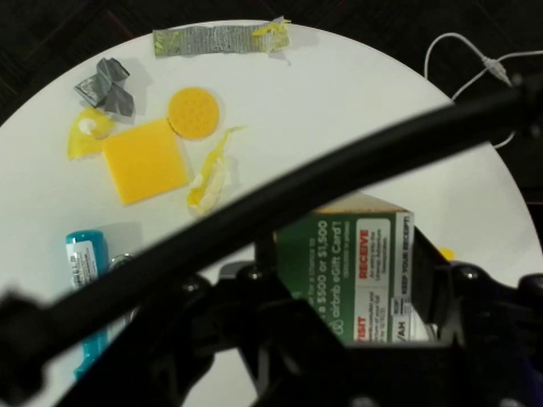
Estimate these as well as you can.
For the yellow disc, the width is 47 mm.
By my estimate, the yellow disc is 383 mm from the camera.
By my estimate, the yellow square is 379 mm from the camera.
